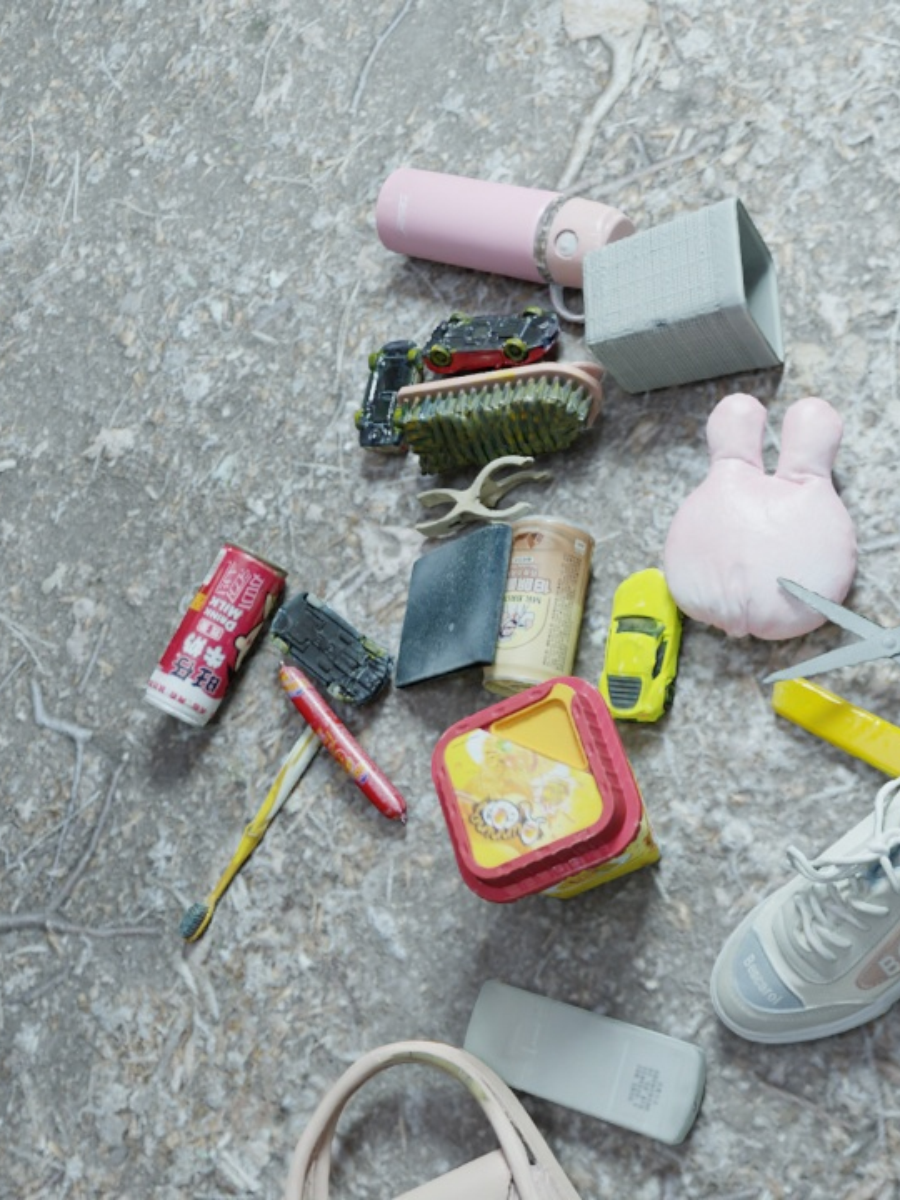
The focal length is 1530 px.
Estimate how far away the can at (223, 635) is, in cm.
112.4
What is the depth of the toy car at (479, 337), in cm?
111.7
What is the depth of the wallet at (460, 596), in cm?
103.5
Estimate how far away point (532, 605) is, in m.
0.985
